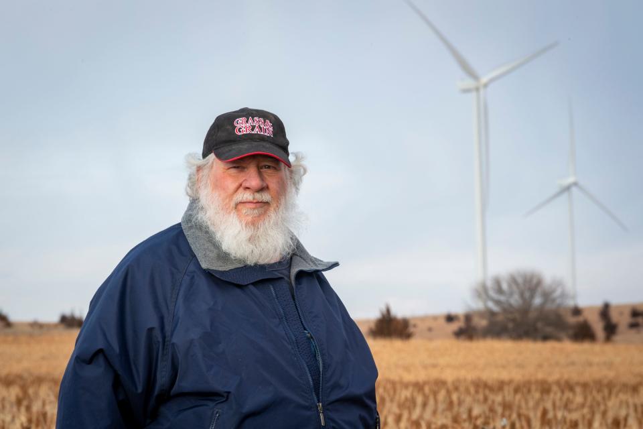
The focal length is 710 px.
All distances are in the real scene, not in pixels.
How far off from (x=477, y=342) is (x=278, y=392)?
1157 inches

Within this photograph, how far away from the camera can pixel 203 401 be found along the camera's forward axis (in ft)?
12.1

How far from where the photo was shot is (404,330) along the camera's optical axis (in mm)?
35531

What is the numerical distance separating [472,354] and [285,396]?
921 inches

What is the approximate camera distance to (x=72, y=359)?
371 centimetres

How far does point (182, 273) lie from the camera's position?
154 inches

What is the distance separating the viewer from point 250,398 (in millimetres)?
3674

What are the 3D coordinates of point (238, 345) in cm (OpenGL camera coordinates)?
(-44, -70, -376)

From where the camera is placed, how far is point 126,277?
387 cm

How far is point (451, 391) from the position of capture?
12.8 metres

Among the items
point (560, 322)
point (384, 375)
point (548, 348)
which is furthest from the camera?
point (560, 322)

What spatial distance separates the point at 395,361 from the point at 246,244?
1882 centimetres

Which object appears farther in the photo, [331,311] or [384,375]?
[384,375]

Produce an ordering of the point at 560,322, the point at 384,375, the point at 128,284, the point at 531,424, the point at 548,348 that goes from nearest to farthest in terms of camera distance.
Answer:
the point at 128,284 → the point at 531,424 → the point at 384,375 → the point at 548,348 → the point at 560,322

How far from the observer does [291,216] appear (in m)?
4.79

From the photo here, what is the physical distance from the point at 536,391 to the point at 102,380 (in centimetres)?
1157

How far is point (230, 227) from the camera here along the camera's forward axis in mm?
4285

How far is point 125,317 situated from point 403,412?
6122mm

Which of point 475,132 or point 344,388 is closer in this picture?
point 344,388

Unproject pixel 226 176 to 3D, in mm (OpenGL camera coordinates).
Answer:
(-581, 232, -4332)

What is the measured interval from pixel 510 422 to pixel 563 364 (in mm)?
16421

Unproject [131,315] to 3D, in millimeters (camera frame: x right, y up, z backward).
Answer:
(-1011, -536, -3760)

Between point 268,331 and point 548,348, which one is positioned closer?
point 268,331
